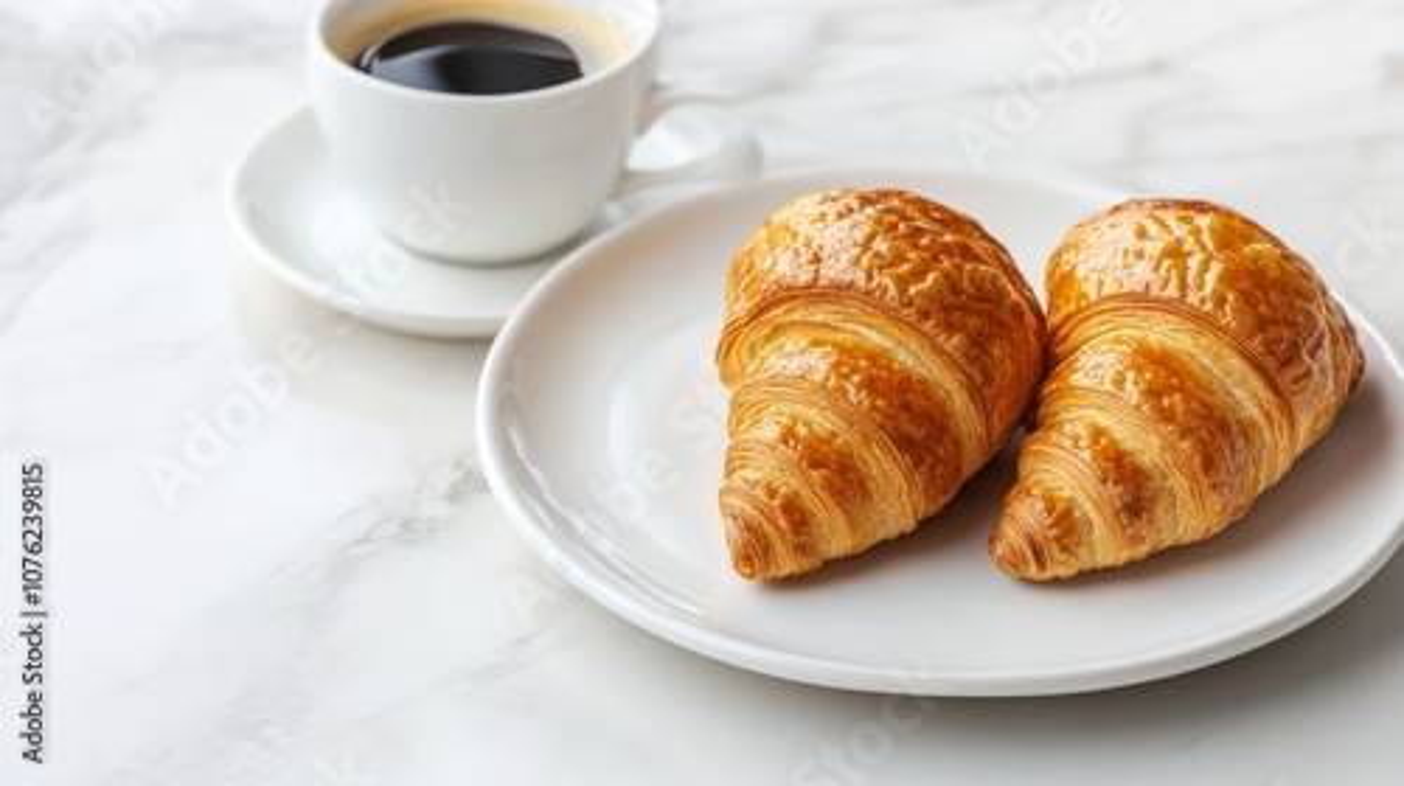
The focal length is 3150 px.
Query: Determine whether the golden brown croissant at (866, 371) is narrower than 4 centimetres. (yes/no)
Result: No
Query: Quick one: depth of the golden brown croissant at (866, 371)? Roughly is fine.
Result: 0.88 metres
